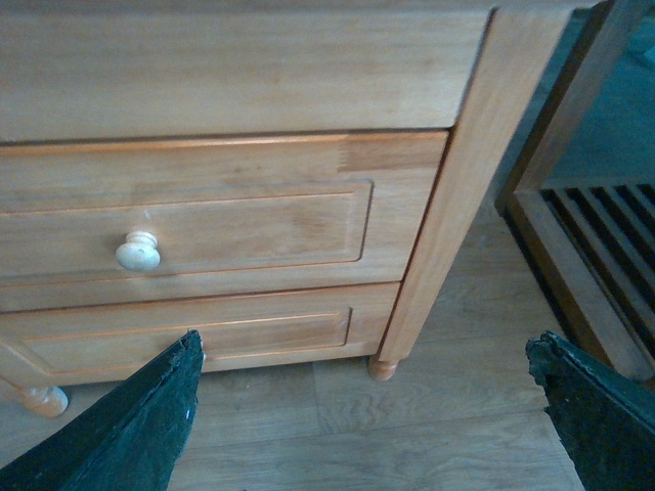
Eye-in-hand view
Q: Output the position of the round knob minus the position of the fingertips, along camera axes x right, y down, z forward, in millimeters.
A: (-123, -20, 145)
